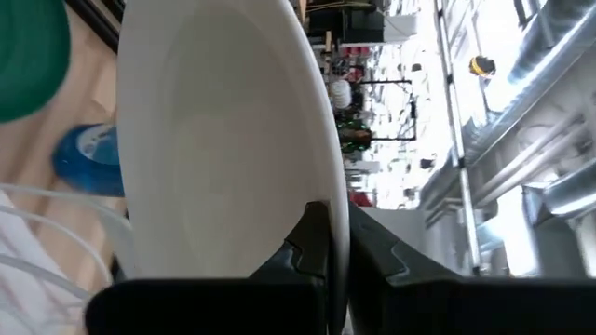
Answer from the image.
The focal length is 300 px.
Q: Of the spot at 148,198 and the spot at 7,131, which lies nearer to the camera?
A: The nearer one is the spot at 148,198.
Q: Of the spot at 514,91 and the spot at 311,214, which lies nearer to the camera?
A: The nearer one is the spot at 311,214.
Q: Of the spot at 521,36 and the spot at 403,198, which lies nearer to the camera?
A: The nearer one is the spot at 521,36.
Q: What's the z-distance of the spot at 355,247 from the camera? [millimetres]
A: Close to 75 mm.
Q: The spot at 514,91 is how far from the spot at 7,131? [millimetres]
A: Close to 3945 mm.
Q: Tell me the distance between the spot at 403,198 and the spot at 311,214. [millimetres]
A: Straight line: 4857 mm.
